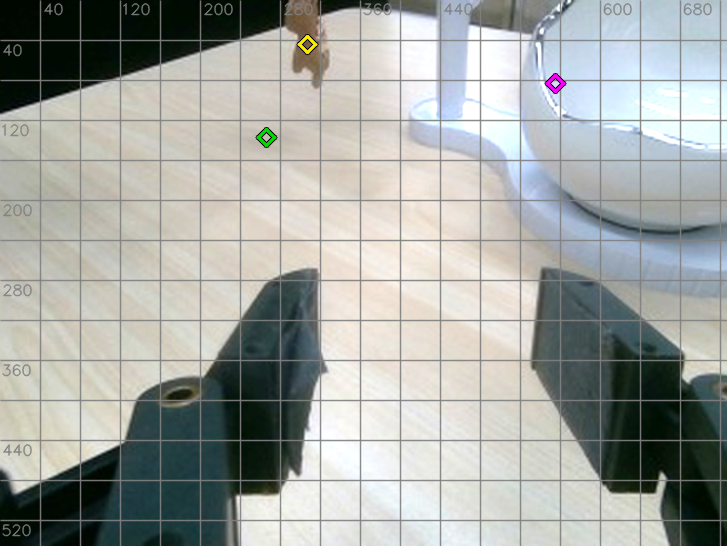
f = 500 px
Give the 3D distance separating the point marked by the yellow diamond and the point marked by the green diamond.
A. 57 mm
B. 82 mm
B
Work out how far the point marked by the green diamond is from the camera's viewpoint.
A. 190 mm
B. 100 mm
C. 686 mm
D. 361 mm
D
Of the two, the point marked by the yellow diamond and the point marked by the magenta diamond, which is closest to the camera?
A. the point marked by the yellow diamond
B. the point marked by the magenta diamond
B
